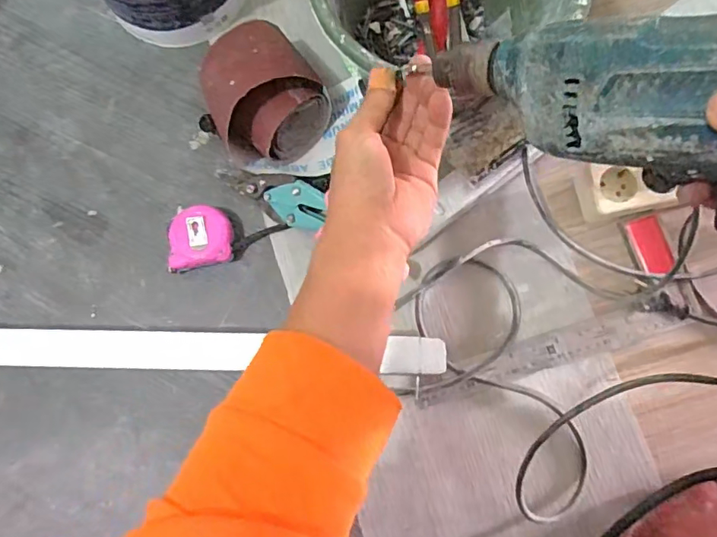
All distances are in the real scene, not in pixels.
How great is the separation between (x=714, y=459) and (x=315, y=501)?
1.552ft

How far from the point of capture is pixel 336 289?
12.47 inches

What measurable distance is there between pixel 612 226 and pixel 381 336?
0.371 metres

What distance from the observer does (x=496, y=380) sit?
0.545 metres

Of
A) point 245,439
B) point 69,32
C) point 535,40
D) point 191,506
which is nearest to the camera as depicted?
point 191,506

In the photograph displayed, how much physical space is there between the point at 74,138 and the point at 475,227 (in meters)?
0.469

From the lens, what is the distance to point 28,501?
0.544m

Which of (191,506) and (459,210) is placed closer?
(191,506)

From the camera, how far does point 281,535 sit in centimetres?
23.3

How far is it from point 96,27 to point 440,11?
1.326 ft

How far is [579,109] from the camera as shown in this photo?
0.272m

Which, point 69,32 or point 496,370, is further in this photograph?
point 69,32

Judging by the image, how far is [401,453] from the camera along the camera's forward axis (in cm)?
54.5

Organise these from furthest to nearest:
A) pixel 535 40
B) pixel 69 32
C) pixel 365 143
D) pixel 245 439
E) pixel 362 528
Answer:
pixel 69 32 → pixel 362 528 → pixel 365 143 → pixel 535 40 → pixel 245 439

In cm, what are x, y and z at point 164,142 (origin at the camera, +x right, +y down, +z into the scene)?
(-22.2, -14.5, 59.9)

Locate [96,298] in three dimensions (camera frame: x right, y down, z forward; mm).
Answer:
(-290, 33, 577)

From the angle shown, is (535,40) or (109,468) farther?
(109,468)

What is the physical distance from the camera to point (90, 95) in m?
0.610

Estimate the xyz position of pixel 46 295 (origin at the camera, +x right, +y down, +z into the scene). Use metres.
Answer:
(-0.345, 0.030, 0.576)

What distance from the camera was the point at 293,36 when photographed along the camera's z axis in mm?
617

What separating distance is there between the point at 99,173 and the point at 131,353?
0.681 feet

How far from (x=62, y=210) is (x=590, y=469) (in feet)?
2.079

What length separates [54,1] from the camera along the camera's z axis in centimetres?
62.0
